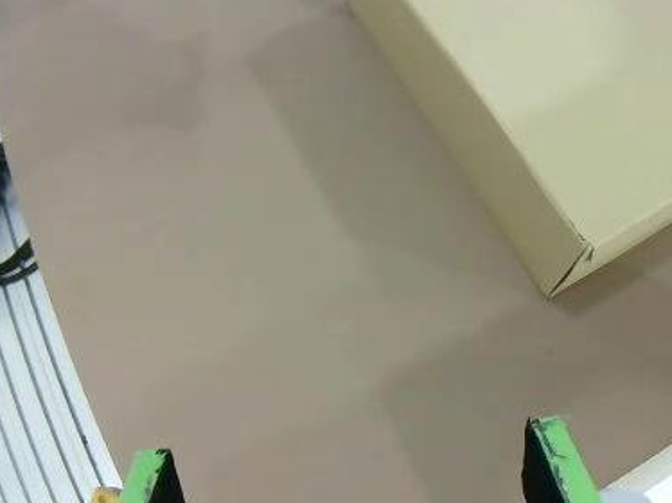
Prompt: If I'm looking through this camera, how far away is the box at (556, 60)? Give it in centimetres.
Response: The camera is 40.2cm from the box at (556, 60).

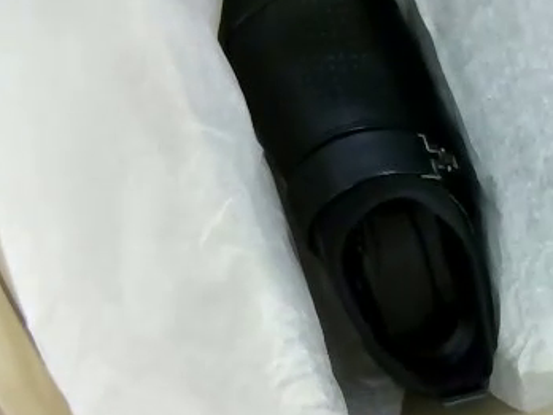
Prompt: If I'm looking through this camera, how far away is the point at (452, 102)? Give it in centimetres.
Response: The camera is 23.3cm from the point at (452, 102).

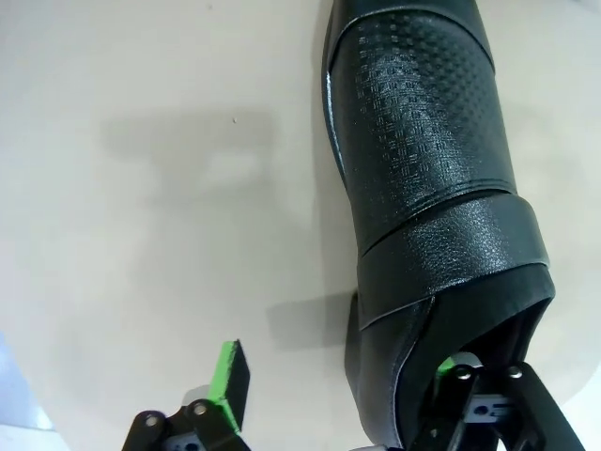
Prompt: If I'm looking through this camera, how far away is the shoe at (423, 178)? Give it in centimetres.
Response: The camera is 10.0cm from the shoe at (423, 178).

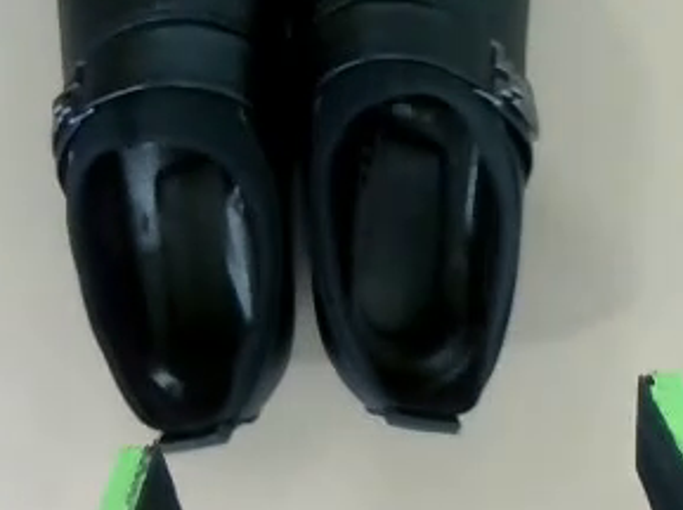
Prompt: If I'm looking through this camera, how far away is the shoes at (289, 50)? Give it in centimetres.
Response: The camera is 27.3cm from the shoes at (289, 50).

